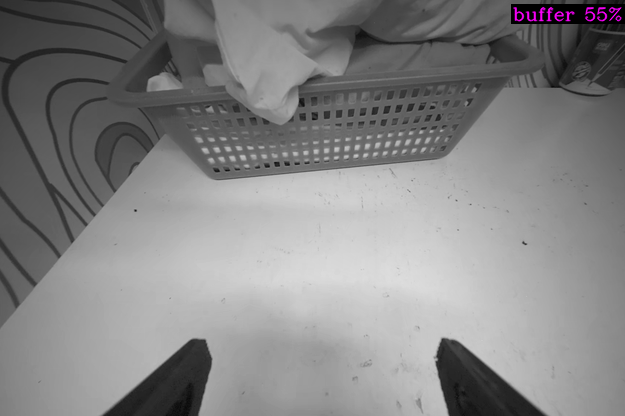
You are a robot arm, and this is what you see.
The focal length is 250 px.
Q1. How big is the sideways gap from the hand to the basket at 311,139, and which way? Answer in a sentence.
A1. To line the gripper up with the basket at 311,139, it needs to move 0.8 cm left.

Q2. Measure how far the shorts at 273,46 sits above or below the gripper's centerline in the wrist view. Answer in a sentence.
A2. In the wrist view, the vertical jog that puts the tool tip in line with the shorts at 273,46 is 10.6 cm up.

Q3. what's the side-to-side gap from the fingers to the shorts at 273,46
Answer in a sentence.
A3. The lateral move that lines the hand up with the shorts at 273,46 is 2.7 cm left.

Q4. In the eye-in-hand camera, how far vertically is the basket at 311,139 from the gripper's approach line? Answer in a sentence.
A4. On the wrist cam picture, the basket at 311,139 is away from where the fingers aim, vertically, by 4.2 cm up.

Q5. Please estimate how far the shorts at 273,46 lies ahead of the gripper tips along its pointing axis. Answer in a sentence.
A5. Depth-wise, along the approach, the shorts at 273,46 lies in front of the fingers by 10.5 cm.

